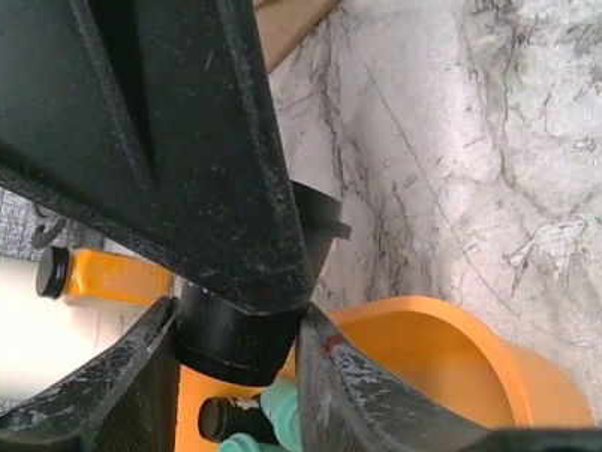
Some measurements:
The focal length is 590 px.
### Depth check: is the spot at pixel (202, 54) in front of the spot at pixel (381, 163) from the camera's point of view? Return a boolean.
True

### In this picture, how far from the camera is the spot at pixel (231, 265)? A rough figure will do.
~108 mm.

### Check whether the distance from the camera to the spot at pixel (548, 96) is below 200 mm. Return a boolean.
False

